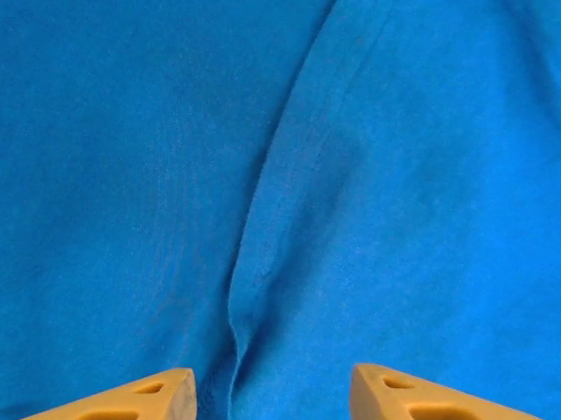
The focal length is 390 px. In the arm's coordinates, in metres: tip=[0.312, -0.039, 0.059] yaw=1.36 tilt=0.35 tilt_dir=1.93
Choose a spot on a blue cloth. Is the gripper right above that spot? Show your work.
Blue cloth: pixel (264, 195)
Spot straight below the gripper: (232, 307)
Gap right in the picture ≈ 0.013 m
Gap up in the picture ≈ 0.039 m
Picture right, in the arm's axes = (cos(yaw), sin(yaw)) = (cos(1.36), sin(1.36)) = (0.209, 0.978)
Picture up, in the arm's axes = (-sin(yaw), cos(yaw)) = (-0.978, 0.209)
Move = gap right × picture right + gap up × picture up = 0.013 × (0.209, 0.978) + 0.039 × (-0.978, 0.209) = (-0.035, 0.021) m
New position = tip + move = (0.312, -0.039) + (-0.035, 0.021) = (0.277, -0.018) m
Distance to move = √((-0.035)² + 0.021²) = 0.041 m
Lined up (within 0.02 m)? 0.041 ≥ 0.02, so no
